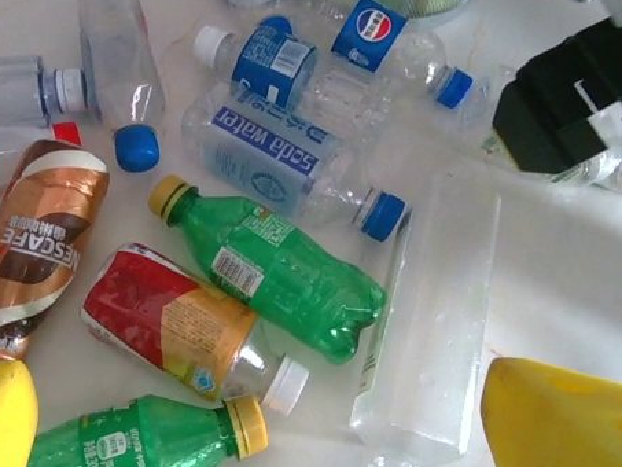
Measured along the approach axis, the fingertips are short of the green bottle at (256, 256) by 19.9 cm.
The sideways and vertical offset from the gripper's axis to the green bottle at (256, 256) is 0.1 cm right and 10.1 cm down.
